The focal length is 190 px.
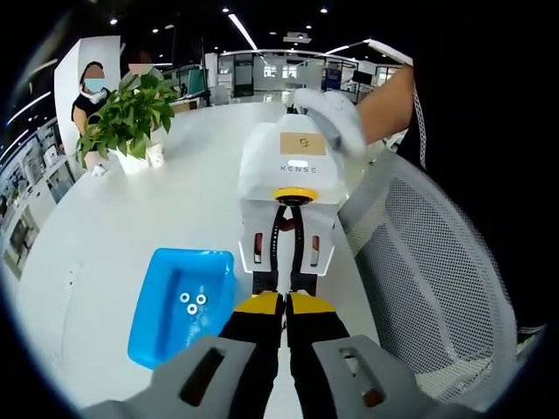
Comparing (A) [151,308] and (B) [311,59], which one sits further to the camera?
(B) [311,59]

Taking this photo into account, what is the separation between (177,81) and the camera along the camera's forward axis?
12.155ft

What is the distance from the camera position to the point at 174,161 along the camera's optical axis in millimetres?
528

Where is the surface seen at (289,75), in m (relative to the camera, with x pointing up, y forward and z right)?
(3.911, 4.328, 0.227)

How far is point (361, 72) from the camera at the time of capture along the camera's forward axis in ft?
10.61

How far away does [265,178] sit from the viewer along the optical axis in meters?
0.10

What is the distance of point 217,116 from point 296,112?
1.13 m

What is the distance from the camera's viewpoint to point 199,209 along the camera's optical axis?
1.175 feet

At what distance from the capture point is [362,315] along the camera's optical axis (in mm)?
204

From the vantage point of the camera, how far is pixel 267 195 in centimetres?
11.4

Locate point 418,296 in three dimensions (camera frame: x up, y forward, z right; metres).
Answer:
(-0.118, 0.176, 0.186)

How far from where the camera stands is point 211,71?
4085mm

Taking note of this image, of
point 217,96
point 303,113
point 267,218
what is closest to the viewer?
point 303,113

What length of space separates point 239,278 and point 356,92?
17.072ft

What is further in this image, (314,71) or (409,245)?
(314,71)

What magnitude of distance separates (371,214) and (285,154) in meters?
0.27

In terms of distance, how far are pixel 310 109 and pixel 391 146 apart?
205.8cm

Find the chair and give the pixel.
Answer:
[437,263]
